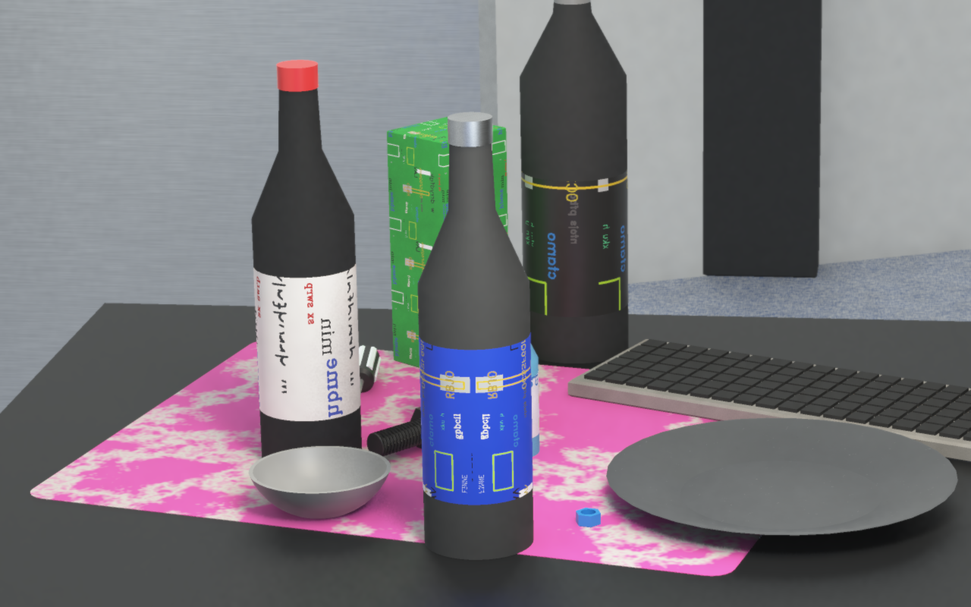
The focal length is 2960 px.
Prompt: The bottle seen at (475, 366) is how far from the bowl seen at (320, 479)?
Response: about 0.7 feet

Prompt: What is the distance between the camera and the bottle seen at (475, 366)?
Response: about 6.5 feet

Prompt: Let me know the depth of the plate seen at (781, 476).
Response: about 7.1 feet

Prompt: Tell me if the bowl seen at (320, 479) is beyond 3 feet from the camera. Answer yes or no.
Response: yes

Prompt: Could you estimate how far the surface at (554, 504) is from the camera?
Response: about 7.0 feet

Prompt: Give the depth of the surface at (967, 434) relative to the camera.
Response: about 7.2 feet

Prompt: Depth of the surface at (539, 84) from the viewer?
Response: about 7.9 feet

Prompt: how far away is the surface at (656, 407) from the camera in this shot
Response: about 7.6 feet

